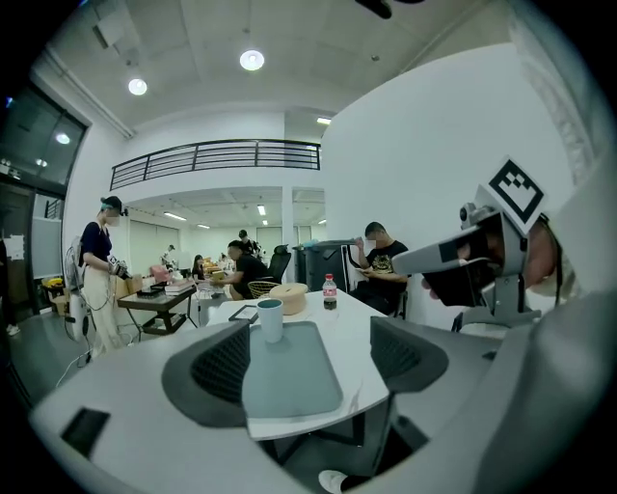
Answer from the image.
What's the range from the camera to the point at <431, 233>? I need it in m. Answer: 1.012 m, roughly.
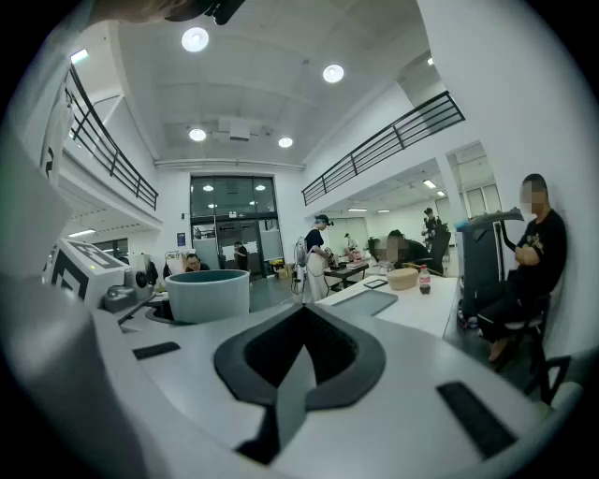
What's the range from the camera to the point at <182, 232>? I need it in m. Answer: 4.106 m, roughly.
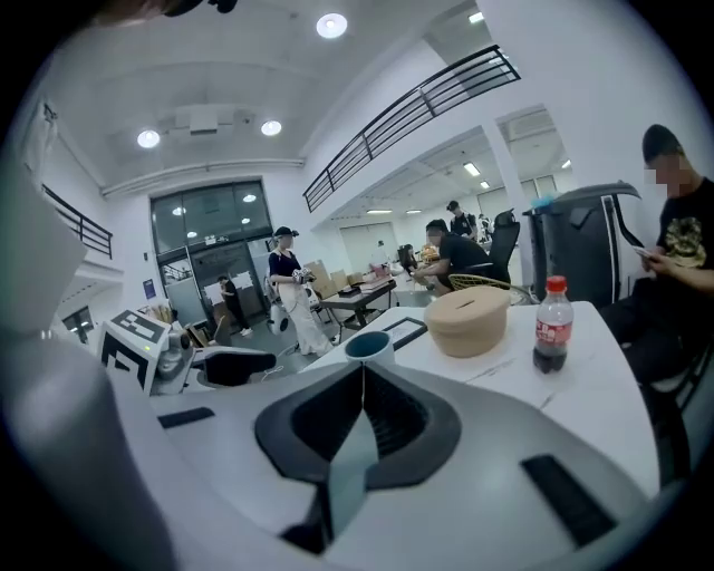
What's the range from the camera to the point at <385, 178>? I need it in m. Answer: 3.019 m, roughly.
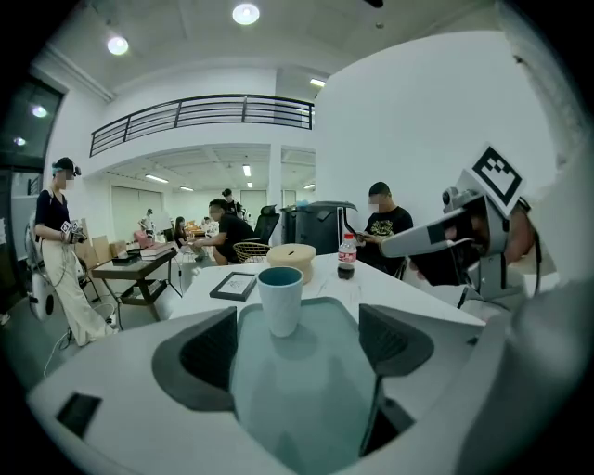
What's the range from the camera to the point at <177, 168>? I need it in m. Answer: 3.198 m, roughly.
